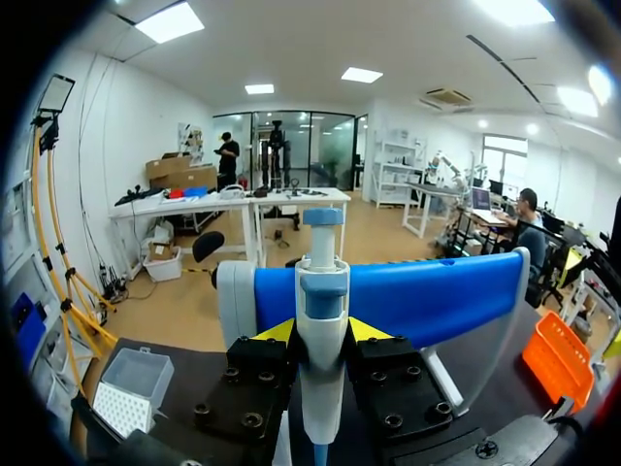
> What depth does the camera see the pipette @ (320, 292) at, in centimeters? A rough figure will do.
Its depth is about 8cm.
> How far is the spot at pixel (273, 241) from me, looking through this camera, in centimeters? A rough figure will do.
260cm or so.
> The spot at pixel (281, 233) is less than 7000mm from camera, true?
Yes
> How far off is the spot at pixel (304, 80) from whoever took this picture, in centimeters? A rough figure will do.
310cm from the camera.
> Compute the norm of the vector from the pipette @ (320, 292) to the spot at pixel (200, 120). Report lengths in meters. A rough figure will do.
It comes to 5.39m.
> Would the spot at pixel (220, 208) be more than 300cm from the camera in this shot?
No
